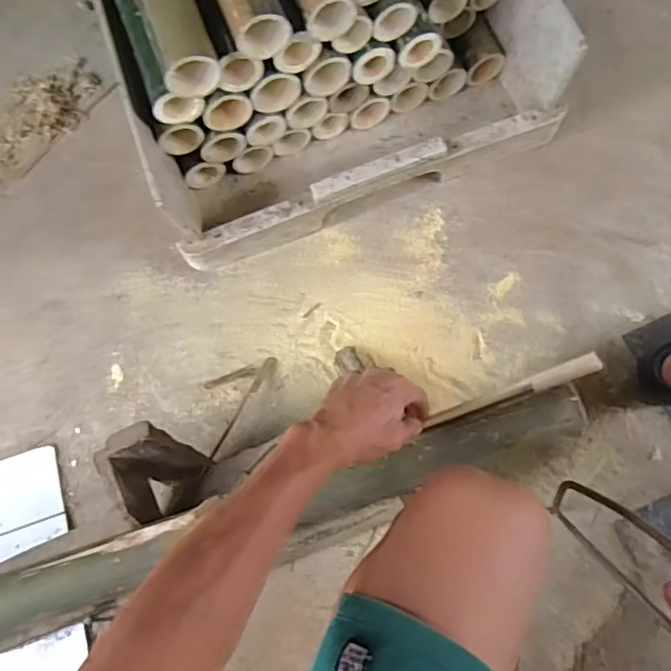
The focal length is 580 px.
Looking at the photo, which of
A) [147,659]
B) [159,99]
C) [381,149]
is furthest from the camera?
[381,149]

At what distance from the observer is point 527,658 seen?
28.75 inches

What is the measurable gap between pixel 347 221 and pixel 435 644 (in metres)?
0.65

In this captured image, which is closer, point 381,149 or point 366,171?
point 366,171

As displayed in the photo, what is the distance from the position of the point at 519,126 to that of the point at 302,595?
2.436 ft

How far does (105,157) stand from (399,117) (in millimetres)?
481

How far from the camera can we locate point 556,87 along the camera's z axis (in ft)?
2.74

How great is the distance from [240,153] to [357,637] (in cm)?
69.6

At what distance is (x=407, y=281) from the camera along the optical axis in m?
0.88

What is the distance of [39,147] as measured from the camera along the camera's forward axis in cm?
96.3

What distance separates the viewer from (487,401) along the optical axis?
0.60 meters

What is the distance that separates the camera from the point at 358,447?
0.50m

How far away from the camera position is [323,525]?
0.69 m

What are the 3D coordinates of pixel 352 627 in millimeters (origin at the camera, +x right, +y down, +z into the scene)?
(13, 219, 432)

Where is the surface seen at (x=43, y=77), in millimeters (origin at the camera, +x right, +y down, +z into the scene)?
(-480, -424, 986)

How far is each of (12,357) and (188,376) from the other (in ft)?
0.87

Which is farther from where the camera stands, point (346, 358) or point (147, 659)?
point (346, 358)

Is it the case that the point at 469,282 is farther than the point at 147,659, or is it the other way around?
the point at 469,282

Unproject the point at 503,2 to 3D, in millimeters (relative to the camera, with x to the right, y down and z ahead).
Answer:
(253, -498, 884)

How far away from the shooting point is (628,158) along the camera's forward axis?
3.040ft

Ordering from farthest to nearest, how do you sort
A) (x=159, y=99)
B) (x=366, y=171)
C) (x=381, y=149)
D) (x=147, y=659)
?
(x=381, y=149), (x=366, y=171), (x=159, y=99), (x=147, y=659)

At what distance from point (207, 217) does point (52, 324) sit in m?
0.28

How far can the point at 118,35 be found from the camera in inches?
31.13
